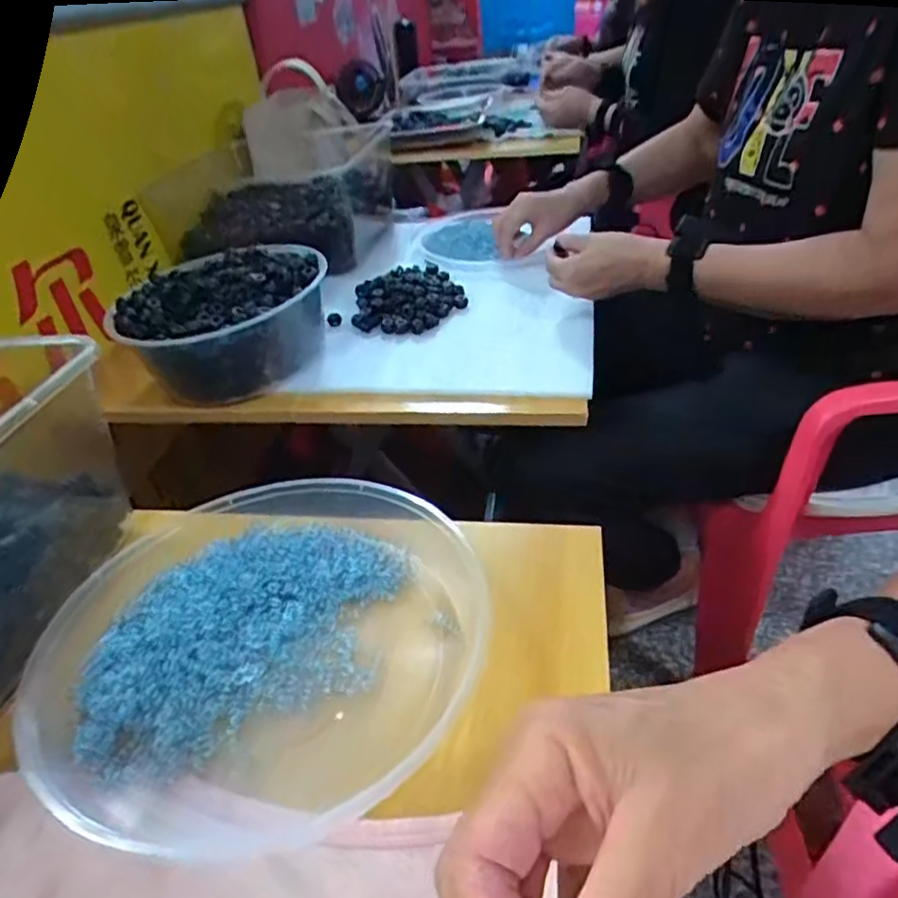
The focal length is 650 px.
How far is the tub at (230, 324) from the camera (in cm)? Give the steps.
Edges: (109, 335), (327, 267)
Physical size ≈ 25.7 cm
Size in the image = sqrt((327 - 109)^2 + (335 - 267)^2) = 228 px
Depth = focal length * physical size / size in the image = 650 * 25.7 / 228 = 73.3 cm
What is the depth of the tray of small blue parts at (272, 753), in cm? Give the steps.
Edges: (24, 669), (481, 669)
Physical size ≈ 25.9 cm
Size in the image = 481 - 24 = 457 px
Depth = focal length * physical size / size in the image = 650 * 25.9 / 457 = 36.8 cm
